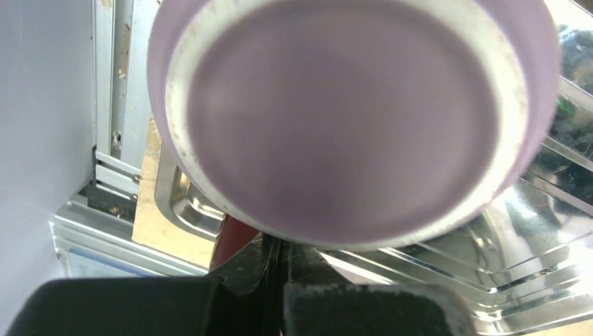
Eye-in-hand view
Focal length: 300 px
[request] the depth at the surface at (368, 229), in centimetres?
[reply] ~8.2 centimetres
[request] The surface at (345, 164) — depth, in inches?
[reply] ~3.0 inches
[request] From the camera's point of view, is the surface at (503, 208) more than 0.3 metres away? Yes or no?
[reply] no
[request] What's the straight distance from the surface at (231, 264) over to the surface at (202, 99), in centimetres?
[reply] ~4.6 centimetres
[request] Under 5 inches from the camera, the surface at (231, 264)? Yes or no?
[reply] yes
